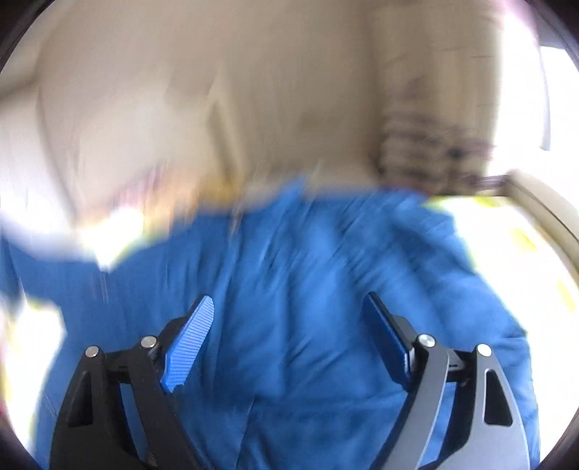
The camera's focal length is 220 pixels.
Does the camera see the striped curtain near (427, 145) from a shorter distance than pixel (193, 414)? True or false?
false
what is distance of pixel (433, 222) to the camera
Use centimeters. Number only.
20.2
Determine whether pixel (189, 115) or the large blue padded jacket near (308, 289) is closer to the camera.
large blue padded jacket near (308, 289)
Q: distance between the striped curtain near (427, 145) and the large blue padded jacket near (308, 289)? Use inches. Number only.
25.7
